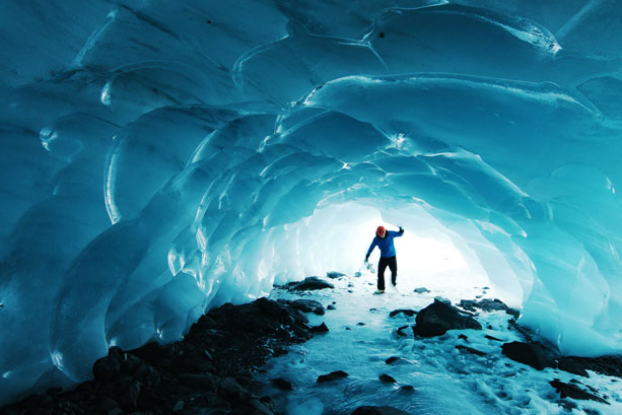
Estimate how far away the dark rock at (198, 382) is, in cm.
370.7
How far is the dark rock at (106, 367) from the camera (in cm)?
349.6
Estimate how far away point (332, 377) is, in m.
4.266
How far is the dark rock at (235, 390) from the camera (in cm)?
356.6
